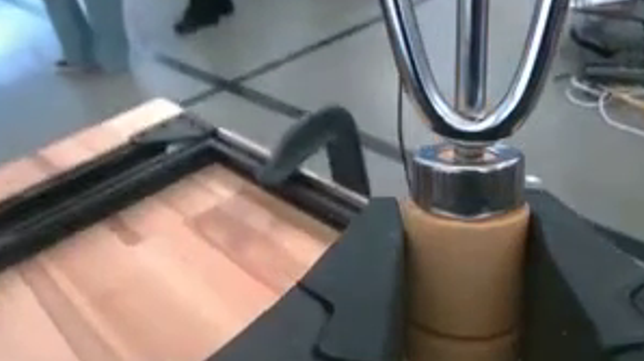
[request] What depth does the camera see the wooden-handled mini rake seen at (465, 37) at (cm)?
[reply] 9.8 cm
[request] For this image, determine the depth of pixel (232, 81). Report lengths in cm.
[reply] 313.9 cm
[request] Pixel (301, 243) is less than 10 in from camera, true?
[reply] no
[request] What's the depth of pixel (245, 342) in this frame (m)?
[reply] 0.065 m
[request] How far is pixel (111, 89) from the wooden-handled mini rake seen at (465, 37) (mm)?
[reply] 3382 mm
